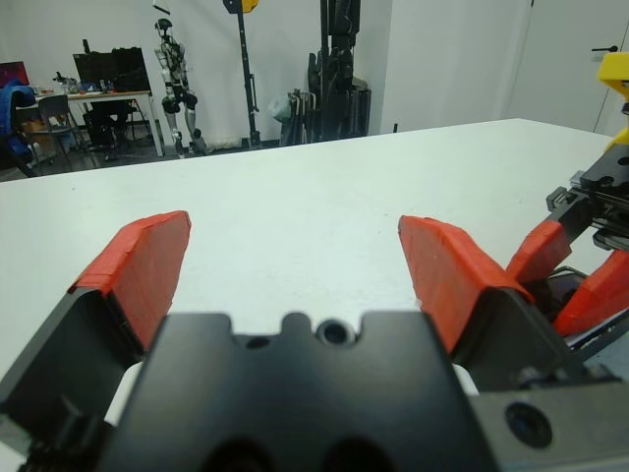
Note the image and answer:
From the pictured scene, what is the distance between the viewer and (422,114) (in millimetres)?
1693

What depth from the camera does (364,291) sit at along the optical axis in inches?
8.86

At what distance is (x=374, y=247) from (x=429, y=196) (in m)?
0.152

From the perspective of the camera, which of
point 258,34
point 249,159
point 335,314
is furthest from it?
point 258,34

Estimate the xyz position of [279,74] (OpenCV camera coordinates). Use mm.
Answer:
(-143, -1534, 2621)

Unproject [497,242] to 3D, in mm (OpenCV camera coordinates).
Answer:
(191, -5, 280)

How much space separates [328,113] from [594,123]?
129.3cm

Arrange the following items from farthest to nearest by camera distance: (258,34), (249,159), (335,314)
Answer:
(258,34)
(249,159)
(335,314)

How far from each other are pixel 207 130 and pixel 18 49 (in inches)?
72.98

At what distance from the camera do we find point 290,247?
282 mm

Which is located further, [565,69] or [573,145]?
[565,69]

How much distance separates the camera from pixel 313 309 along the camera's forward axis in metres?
0.211

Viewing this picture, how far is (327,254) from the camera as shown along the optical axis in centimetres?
27.0

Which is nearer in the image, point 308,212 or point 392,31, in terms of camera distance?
point 308,212

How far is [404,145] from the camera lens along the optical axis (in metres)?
0.600

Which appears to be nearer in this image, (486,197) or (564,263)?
(564,263)

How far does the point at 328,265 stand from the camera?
0.836ft

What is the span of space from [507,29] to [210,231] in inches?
80.35

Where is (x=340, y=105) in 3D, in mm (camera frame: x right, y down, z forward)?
(259, -819, 1712)

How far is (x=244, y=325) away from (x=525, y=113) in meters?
2.089

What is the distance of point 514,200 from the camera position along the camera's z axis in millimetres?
360

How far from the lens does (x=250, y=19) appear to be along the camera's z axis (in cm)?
239.6

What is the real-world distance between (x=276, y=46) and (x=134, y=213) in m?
2.729
